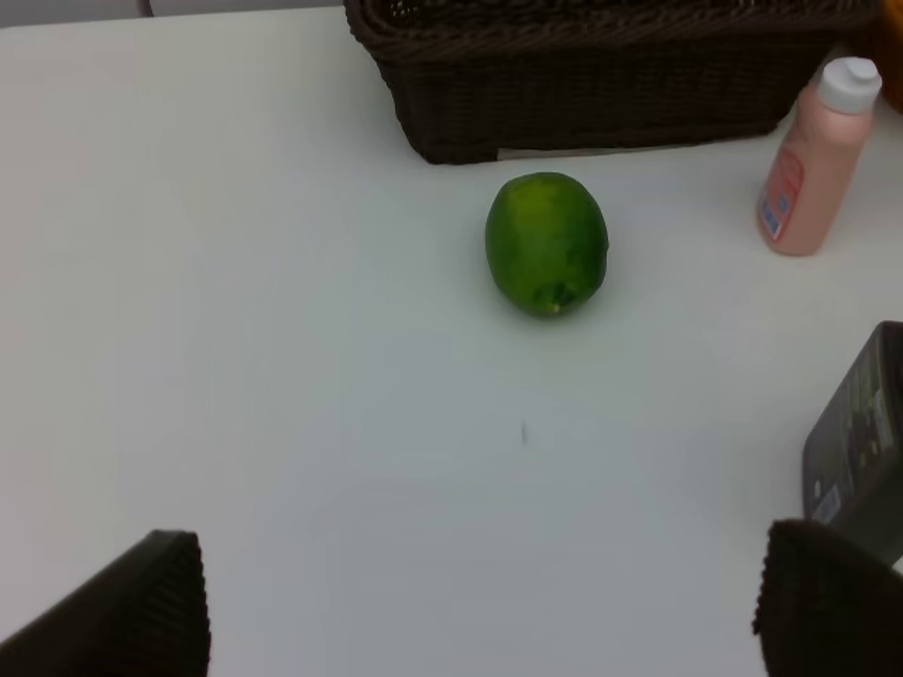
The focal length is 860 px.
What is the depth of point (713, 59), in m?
0.464
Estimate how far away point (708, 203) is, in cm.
50.3
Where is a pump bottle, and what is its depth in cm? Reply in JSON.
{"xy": [859, 450], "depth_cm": 32.4}
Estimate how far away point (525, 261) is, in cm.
42.1
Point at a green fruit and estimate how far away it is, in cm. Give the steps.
Pixel: (548, 243)
Edge pixels: (547, 172), (547, 318)
Size in the image = 318 − 172 = 146 px
Actual size ≈ 7.5 cm
Depth = focal length × actual size / size in the image = 860 × 7.5 / 146 = 44.2 cm
